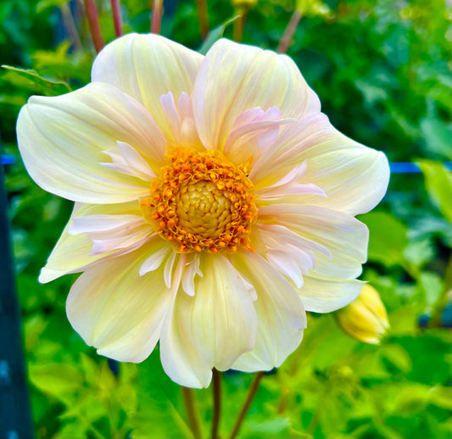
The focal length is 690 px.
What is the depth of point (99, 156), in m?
0.208
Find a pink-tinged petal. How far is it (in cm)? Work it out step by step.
Position in the image: (85, 142)
Edges: (17, 134), (163, 151)
Apparent size = √((163 - 17)² + (151 - 134)²) = 147 px
True size ≈ 4.3 cm
Distance = focal length × true size / apparent size = 690 × 4.3 / 147 = 20.2 cm
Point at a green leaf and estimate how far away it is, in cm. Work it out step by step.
Position in the image: (386, 238)
Edges: (376, 212), (394, 264)
Apparent size = √((394 - 376)² + (264 - 212)²) = 55 px
True size ≈ 2.5 cm
Distance = focal length × true size / apparent size = 690 × 2.5 / 55 = 31.4 cm
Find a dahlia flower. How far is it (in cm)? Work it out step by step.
Position in the image: (200, 204)
Edges: (83, 87), (327, 311)
Apparent size = √((327 - 83)² + (311 - 87)²) = 331 px
True size ≈ 9.9 cm
Distance = focal length × true size / apparent size = 690 × 9.9 / 331 = 20.6 cm
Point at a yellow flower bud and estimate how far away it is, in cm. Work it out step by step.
Position in the image: (365, 317)
Edges: (360, 341), (370, 286)
Apparent size = √((370 - 360)² + (341 - 286)²) = 56 px
True size ≈ 2.0 cm
Distance = focal length × true size / apparent size = 690 × 2.0 / 56 = 24.6 cm
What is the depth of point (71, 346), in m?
0.414
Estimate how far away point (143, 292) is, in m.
0.214
